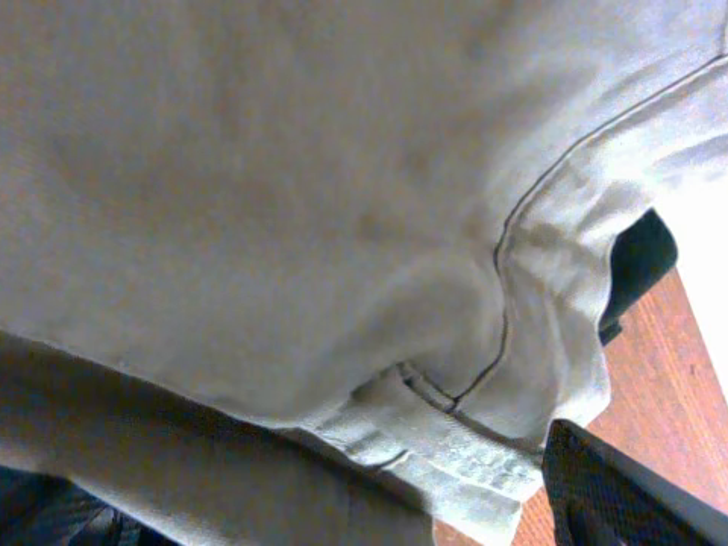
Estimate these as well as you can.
<question>From where this photo was taken, how far away is pixel <592, 464>? Round it.</question>
<answer>~8 cm</answer>
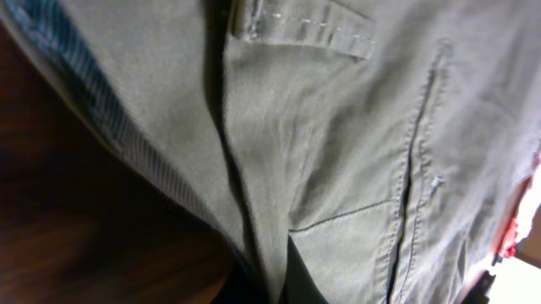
<question>From where this photo was taken, how far away is pixel <319, 261>? Round it.</question>
<answer>~13 cm</answer>
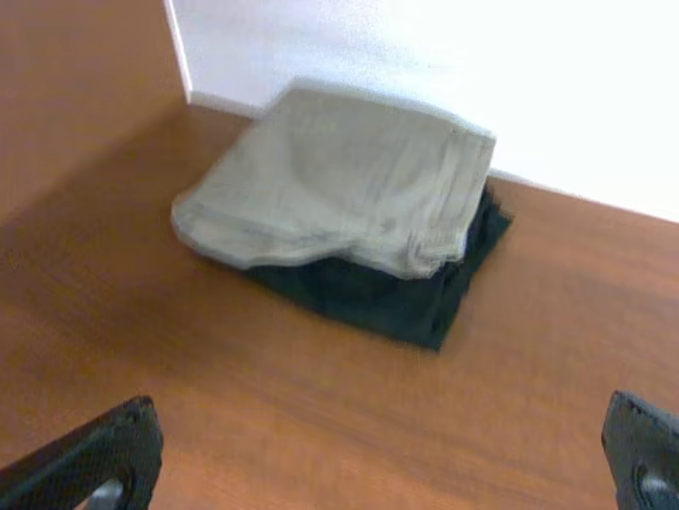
<question>From where this photo was taken, how far away is pixel <398, 376>? Round it.</question>
<answer>~40 cm</answer>
